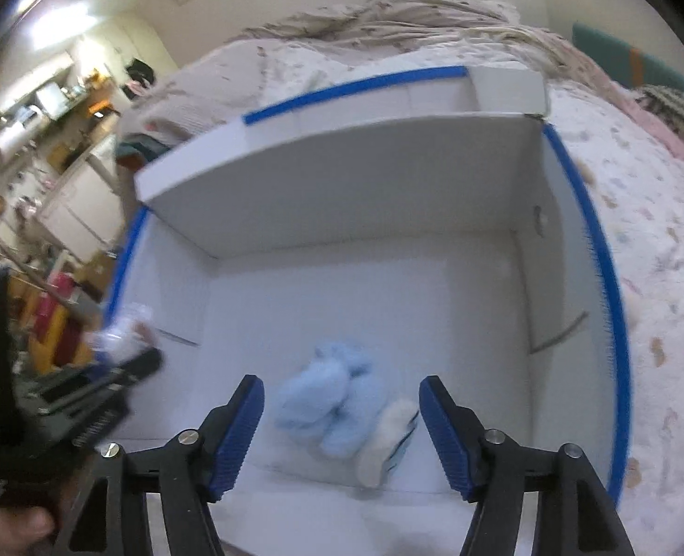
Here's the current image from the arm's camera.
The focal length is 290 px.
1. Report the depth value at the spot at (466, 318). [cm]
21 cm
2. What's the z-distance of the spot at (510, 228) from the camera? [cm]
22 cm
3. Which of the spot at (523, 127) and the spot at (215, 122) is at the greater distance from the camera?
the spot at (215, 122)
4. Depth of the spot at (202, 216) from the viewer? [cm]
25 cm
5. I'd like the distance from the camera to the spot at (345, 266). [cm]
26 cm
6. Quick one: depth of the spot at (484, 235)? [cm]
23 cm
